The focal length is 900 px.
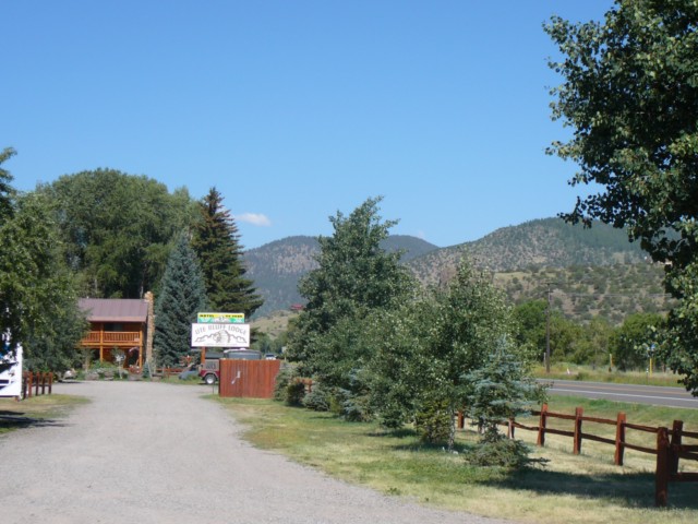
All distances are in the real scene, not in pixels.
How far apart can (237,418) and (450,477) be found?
1672cm

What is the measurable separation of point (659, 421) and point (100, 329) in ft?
191

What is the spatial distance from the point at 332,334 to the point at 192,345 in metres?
33.7

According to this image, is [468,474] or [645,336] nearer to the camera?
[645,336]

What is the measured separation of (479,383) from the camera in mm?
17375

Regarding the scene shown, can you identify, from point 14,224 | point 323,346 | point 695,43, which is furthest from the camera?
point 323,346

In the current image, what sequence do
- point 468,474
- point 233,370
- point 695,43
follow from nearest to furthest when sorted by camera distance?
point 695,43 < point 468,474 < point 233,370

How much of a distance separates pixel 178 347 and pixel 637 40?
66.6 meters

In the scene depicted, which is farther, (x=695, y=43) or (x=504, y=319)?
(x=504, y=319)

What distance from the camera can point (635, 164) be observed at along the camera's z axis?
12312 millimetres

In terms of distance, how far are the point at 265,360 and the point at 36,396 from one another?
500 inches

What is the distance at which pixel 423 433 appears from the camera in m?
22.9

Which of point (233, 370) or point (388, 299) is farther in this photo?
point (233, 370)

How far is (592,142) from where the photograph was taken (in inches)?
533

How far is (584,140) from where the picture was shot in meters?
13.7

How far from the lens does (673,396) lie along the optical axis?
137 feet

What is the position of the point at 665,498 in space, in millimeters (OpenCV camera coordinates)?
(4667, 3478, 13211)

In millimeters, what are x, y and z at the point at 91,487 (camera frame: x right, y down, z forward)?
(-3956, 3455, 13758)

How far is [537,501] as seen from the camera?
43.8 feet

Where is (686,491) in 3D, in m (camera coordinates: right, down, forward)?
(5.65, 3.84, 15.01)

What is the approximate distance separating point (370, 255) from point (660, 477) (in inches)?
893

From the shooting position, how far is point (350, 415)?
30125 mm

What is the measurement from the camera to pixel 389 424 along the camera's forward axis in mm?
25344
